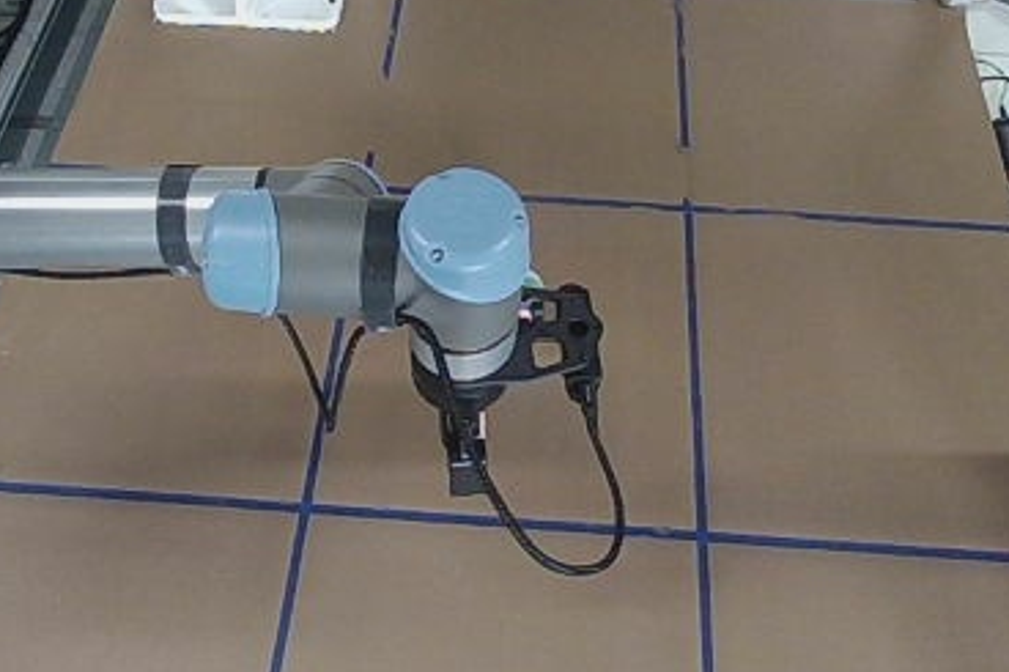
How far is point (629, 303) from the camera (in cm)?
116.2
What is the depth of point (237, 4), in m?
1.396
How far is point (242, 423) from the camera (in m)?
1.077
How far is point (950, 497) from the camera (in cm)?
103.1
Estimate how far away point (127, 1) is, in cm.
144.3
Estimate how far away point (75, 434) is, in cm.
106.9
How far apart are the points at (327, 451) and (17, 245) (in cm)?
44.0
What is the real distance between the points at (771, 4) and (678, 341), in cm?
58.0
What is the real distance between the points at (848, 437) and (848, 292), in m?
0.182
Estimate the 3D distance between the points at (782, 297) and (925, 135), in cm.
32.7
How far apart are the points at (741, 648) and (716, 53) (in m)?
0.777
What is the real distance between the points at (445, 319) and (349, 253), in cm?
7.1
